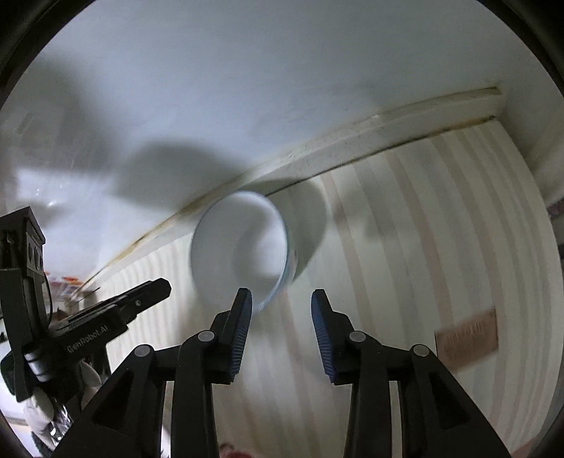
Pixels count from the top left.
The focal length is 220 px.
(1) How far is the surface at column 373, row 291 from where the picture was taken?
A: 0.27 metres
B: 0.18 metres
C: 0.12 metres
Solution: B: 0.18 metres
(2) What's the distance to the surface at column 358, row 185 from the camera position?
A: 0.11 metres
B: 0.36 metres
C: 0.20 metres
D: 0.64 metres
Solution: C: 0.20 metres
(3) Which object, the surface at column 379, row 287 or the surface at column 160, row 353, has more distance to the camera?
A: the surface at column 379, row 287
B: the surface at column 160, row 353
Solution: A: the surface at column 379, row 287
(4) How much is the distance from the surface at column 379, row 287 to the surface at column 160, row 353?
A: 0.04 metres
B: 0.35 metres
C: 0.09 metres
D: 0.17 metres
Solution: D: 0.17 metres
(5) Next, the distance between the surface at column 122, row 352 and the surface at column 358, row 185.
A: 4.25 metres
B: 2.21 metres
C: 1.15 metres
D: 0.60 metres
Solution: D: 0.60 metres
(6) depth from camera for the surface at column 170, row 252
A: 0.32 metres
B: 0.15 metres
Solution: A: 0.32 metres
